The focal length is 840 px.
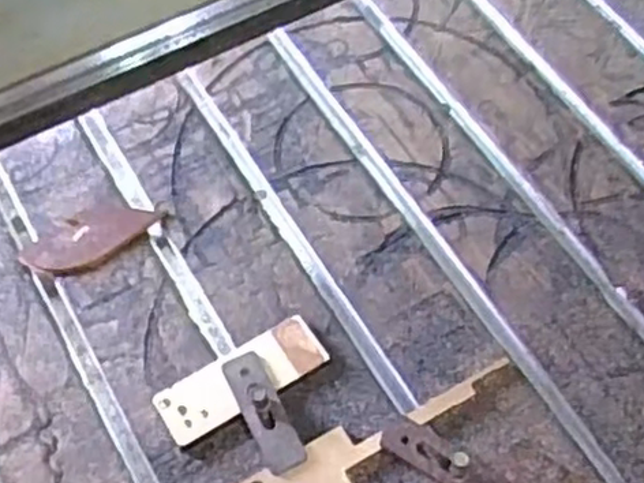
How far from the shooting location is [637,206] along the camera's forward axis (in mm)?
727

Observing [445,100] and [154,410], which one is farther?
[445,100]

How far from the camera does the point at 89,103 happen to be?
0.394 metres

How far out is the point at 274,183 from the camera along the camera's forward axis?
0.763m

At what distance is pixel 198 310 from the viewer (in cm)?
70.6

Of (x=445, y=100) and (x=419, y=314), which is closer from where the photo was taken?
(x=419, y=314)

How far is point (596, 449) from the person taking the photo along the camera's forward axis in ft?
2.028

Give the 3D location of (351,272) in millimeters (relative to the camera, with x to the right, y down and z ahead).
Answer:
(25, 26, 707)

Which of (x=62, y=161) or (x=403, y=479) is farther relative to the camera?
(x=62, y=161)

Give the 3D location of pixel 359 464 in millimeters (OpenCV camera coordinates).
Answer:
(28, 168, 620)

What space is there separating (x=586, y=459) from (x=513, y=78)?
14.90 inches

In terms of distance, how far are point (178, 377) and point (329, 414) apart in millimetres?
124

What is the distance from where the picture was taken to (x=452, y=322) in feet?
2.224

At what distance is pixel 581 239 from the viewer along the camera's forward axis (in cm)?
71.9

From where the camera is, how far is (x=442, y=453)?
23.75 inches

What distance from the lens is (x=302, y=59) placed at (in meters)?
0.837

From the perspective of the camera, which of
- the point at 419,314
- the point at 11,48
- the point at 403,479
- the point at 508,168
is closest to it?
the point at 11,48

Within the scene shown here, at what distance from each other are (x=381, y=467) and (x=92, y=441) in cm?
22.3

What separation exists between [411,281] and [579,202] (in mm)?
169

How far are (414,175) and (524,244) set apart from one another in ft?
0.394

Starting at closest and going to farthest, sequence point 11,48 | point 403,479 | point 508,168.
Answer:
point 11,48, point 403,479, point 508,168

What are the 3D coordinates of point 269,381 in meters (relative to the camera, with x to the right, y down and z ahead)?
(-0.041, 0.109, 0.649)

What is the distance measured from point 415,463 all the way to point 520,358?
128mm
